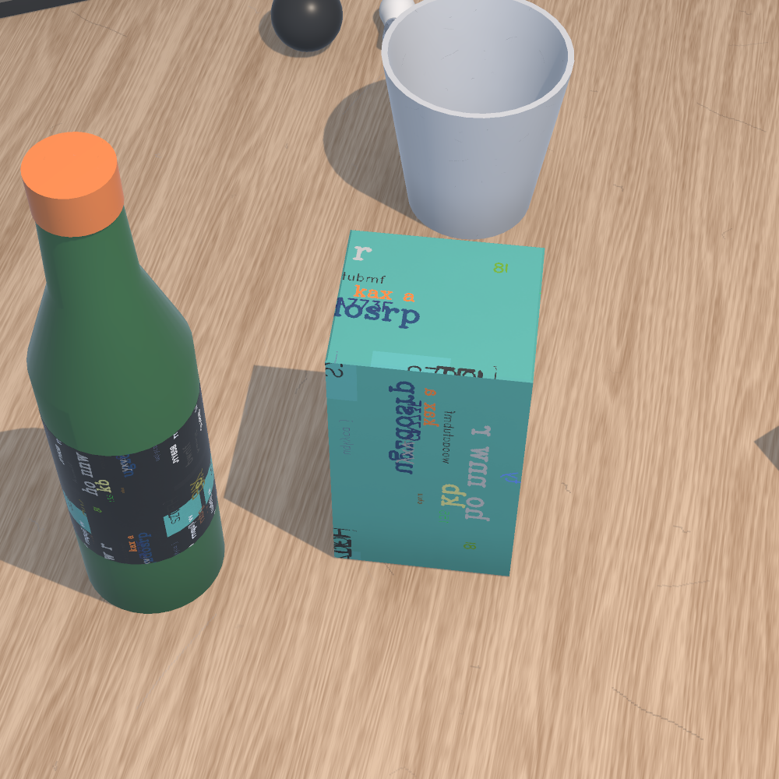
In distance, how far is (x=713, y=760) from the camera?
2.012 ft

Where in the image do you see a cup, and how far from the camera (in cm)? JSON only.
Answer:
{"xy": [476, 75], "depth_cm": 78.5}

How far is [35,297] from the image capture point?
76.0cm

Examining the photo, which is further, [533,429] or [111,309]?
[533,429]

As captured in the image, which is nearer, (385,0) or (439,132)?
(439,132)

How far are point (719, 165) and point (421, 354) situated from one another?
12.50 inches

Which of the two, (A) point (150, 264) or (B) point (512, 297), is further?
(A) point (150, 264)

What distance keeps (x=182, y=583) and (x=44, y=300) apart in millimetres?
159

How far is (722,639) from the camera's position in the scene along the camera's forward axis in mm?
646

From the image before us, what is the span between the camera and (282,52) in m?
0.870

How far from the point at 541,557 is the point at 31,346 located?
0.242m

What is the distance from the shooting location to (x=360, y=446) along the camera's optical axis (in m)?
0.601

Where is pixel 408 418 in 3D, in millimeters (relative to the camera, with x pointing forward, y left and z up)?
(583, -7, -11)

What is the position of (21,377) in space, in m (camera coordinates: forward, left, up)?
(0.729, 0.172, 0.006)

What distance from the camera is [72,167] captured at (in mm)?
487

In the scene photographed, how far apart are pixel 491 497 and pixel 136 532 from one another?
0.459 feet

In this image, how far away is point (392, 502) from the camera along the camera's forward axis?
629 mm

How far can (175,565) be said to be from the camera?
62.9 centimetres
